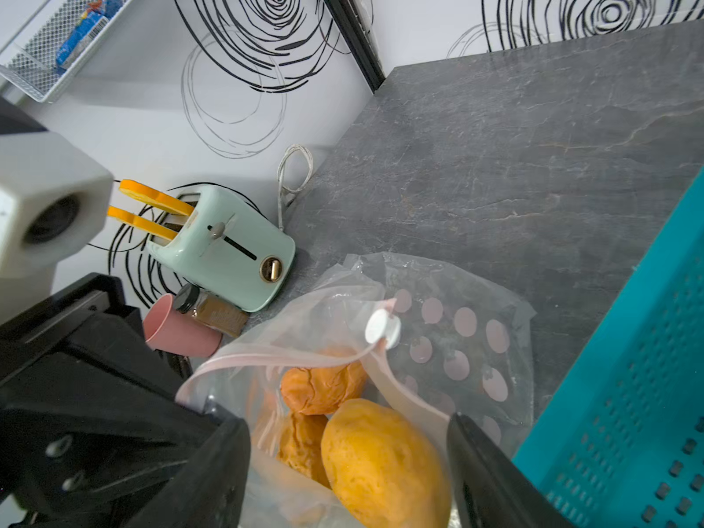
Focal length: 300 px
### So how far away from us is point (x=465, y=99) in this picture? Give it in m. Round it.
around 0.46 m

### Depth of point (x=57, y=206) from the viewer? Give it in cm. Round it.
around 9 cm

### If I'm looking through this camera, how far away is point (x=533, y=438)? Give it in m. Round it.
around 0.14 m

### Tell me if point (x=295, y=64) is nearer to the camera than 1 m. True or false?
true

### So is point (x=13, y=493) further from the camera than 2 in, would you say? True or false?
true

